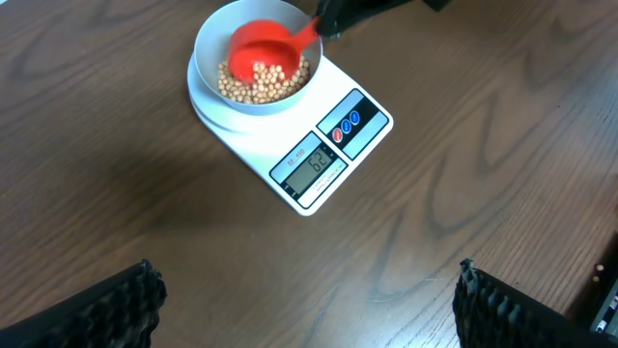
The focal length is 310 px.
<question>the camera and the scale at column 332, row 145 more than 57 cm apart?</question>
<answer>Nope</answer>
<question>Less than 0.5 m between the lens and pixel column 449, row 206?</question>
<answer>Yep</answer>
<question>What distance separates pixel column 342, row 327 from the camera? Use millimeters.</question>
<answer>309 mm</answer>
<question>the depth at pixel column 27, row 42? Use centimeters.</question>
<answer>37.9 cm</answer>
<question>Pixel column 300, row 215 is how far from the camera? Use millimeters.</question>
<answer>337 mm</answer>
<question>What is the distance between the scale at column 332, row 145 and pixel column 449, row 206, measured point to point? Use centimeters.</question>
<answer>14.8 cm</answer>
